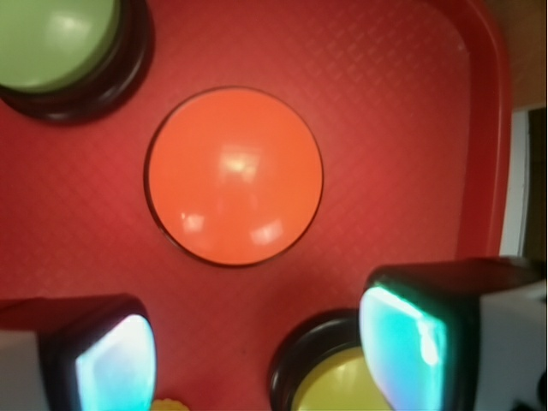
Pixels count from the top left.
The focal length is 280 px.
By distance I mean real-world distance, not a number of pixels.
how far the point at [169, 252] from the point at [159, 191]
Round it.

5 centimeters

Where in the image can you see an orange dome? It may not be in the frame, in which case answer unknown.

[235, 175]

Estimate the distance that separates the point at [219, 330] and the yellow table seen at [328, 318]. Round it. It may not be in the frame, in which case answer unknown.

unknown

